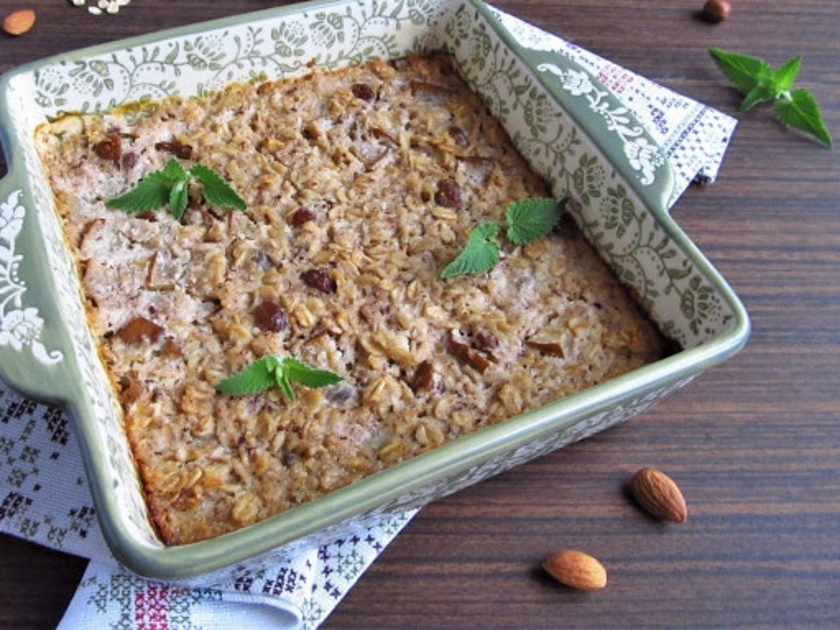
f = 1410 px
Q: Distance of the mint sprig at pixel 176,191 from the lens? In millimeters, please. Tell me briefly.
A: The mint sprig at pixel 176,191 sits 533 millimeters from the camera.
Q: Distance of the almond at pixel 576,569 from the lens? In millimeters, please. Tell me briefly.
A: The almond at pixel 576,569 sits 491 millimeters from the camera.
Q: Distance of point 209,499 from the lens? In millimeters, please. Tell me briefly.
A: Point 209,499 sits 471 millimeters from the camera.
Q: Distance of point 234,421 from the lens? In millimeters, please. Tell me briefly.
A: Point 234,421 sits 488 millimeters from the camera.
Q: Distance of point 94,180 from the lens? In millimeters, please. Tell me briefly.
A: Point 94,180 sits 543 millimeters from the camera.
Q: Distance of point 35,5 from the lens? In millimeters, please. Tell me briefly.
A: Point 35,5 sits 671 millimeters from the camera.
